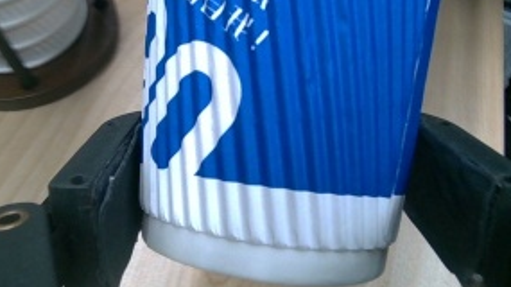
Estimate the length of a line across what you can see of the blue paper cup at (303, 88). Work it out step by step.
Real size: about 5.2 cm
Endpoints: (145, 79), (421, 95)
Apparent size = sqrt((421 - 145)^2 + (95 - 79)^2) = 276 px
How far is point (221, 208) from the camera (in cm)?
6.9
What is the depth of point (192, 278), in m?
0.171
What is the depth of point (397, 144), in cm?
7.0
